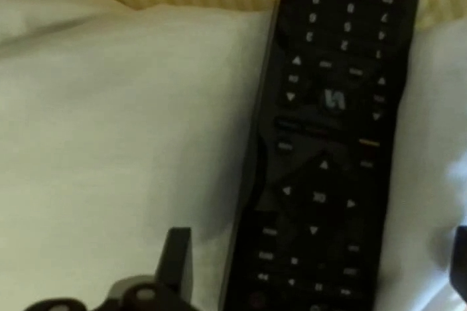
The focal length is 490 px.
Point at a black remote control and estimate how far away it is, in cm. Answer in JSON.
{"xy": [320, 153], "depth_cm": 17.0}
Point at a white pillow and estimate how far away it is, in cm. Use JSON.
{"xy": [72, 158], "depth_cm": 16.5}
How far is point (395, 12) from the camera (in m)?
0.177
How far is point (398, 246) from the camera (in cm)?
16.7
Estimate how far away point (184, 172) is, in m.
0.171
